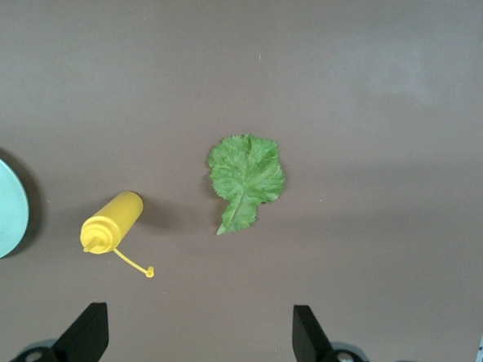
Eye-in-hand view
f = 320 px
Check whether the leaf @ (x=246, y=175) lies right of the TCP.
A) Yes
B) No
A)
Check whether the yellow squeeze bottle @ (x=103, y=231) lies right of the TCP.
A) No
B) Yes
A)
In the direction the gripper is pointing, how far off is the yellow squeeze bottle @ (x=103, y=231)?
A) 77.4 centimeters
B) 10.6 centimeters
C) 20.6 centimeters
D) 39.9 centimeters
C)
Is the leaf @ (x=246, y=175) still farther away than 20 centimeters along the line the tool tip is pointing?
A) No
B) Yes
B)
